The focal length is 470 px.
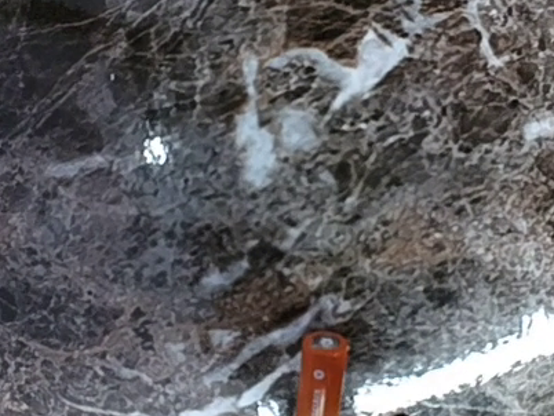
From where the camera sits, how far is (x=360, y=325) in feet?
0.347

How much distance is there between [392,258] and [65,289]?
7.8 cm

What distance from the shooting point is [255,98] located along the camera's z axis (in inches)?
3.73

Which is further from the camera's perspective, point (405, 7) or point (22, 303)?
point (22, 303)

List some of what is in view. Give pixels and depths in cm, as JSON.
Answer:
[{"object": "table", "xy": [290, 61], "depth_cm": 9.3}, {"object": "battery", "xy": [319, 408], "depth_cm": 10.3}]

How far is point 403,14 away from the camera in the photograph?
0.089 m

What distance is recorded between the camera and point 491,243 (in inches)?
3.92

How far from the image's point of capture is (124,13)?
92 millimetres

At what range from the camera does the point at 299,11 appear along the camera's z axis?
9.0 centimetres

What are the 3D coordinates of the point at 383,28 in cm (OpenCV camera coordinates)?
(2.2, -3.7, 9.0)

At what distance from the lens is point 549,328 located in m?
0.104

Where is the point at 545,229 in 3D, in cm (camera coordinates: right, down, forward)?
(6.2, 0.6, 9.8)

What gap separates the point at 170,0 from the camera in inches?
3.57

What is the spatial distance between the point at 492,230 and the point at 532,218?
10mm

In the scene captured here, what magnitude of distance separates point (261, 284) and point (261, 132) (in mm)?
33

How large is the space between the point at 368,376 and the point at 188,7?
0.094 metres
